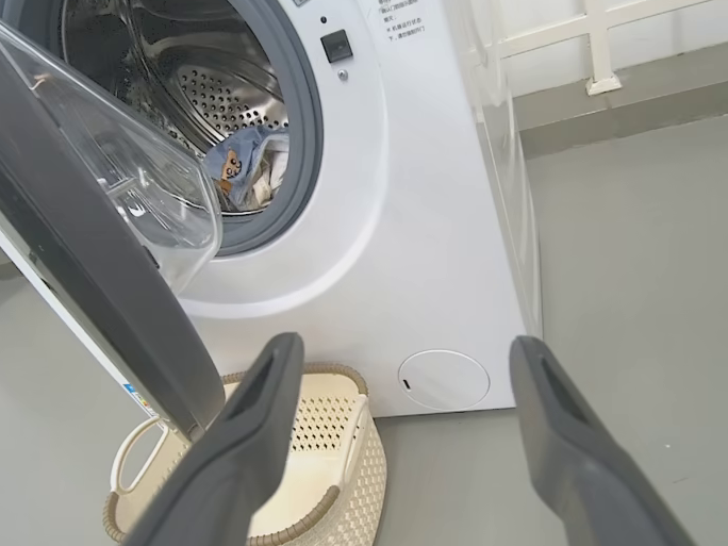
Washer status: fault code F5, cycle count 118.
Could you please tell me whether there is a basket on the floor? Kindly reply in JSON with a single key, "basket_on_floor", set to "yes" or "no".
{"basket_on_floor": "yes"}
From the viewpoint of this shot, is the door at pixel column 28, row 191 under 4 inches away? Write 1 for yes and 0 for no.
0
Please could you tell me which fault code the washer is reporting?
F5
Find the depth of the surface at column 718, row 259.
The camera sees the surface at column 718, row 259 at a depth of 27.2 inches.
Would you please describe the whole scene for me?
A white front-loading washing machine stands on a grey floor, with some blue and pale fabric inside its metal drum. A cream woven-style basket with brown trim on its rim sits in front of it, and two grey gripper fingers reach in from the bottom of the view. A white railing is visible at the top right.
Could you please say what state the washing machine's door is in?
It is open.
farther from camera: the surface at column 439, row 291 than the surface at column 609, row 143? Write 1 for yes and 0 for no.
0
